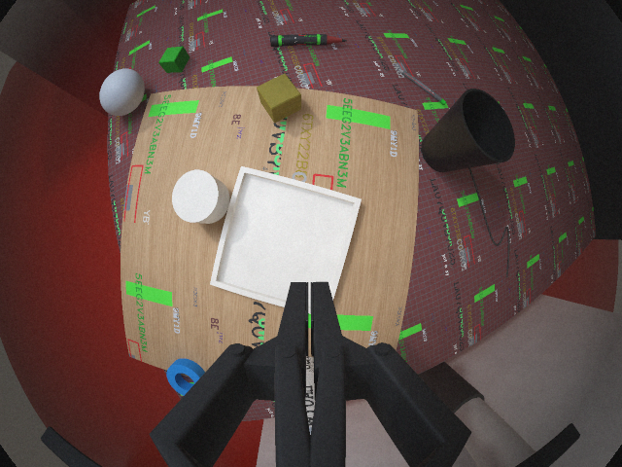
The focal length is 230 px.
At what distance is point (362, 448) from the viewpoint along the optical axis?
370 millimetres

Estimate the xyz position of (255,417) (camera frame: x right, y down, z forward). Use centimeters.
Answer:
(-8.6, 28.2, 27.3)

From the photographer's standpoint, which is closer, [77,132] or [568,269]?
[77,132]

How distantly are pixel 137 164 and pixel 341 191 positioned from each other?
290 millimetres

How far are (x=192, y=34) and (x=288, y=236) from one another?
389 mm

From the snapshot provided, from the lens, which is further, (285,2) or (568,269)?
(568,269)

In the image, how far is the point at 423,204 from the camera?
0.282m

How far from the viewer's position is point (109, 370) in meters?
0.924

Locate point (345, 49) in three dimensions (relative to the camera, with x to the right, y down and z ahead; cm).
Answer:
(5.2, -27.9, 27.5)

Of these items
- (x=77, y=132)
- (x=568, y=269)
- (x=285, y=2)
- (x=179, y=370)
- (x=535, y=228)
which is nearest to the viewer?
(x=179, y=370)

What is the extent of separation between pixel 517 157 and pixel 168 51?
61.1 cm

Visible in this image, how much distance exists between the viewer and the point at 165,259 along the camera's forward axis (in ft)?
0.868

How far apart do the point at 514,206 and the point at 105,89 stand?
0.656 meters

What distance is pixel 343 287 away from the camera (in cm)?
27.6

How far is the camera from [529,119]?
29.5cm

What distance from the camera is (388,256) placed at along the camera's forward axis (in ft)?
0.914

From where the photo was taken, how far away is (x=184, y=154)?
0.868 ft
